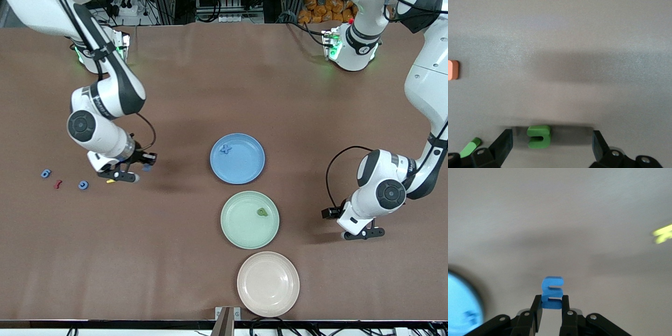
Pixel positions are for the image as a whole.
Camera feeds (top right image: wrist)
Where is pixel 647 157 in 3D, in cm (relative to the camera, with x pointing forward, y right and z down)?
(9.6, 6.1, 5.1)

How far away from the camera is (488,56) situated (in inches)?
5.32

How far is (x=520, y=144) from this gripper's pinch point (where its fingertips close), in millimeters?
37

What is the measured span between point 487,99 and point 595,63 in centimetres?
11.9

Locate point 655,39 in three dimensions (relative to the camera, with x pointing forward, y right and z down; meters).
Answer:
(0.131, 0.092, -0.045)

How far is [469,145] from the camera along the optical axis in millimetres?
147

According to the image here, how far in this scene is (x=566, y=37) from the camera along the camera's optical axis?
0.430ft

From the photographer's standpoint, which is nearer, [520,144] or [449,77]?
[449,77]

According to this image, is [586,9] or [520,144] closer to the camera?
[586,9]

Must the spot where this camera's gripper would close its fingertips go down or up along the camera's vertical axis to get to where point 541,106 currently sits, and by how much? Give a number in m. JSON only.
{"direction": "up", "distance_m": 0.040}

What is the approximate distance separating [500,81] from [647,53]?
0.150 meters

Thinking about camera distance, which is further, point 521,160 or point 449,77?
point 521,160

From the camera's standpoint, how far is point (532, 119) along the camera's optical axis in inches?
5.82

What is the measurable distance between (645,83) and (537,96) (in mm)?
113

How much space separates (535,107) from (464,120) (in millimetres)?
81

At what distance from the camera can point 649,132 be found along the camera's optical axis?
150mm

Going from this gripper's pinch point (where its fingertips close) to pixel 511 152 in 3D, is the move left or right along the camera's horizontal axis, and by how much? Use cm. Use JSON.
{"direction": "left", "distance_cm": 4.8}

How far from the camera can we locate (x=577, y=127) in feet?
0.489

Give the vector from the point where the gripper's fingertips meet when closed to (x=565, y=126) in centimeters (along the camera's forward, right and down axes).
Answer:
(-1.5, 1.5, -1.7)

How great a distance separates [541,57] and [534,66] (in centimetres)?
1.2

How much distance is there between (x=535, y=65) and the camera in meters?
0.136

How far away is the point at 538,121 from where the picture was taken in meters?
0.148

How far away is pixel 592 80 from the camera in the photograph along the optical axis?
13.9 centimetres

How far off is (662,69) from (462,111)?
0.215 m

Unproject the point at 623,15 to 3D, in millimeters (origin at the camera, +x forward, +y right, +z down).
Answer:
(127, 59, -66)
